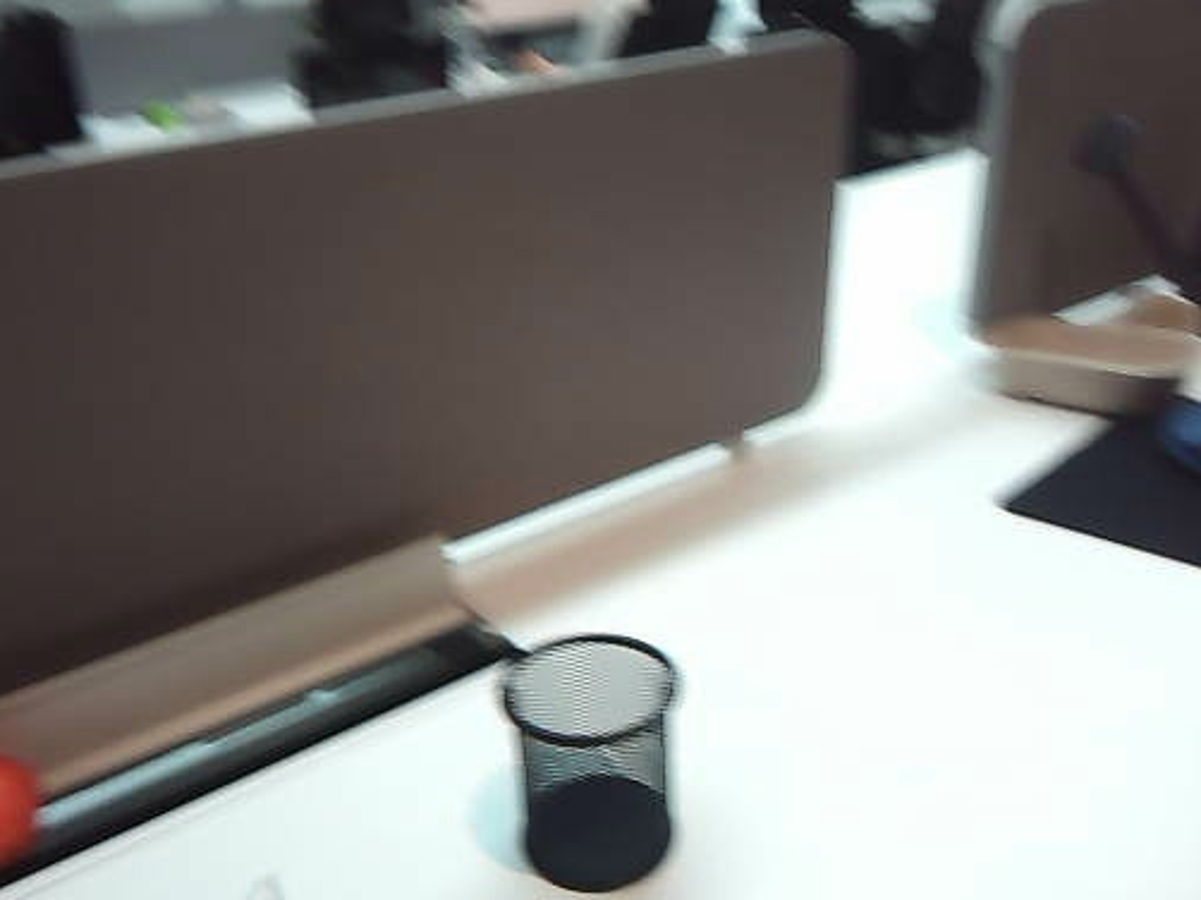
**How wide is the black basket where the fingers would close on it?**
Roughly 2.9 inches.

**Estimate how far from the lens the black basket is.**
Roughly 19.9 inches.

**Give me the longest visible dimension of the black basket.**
Roughly 5.0 inches.

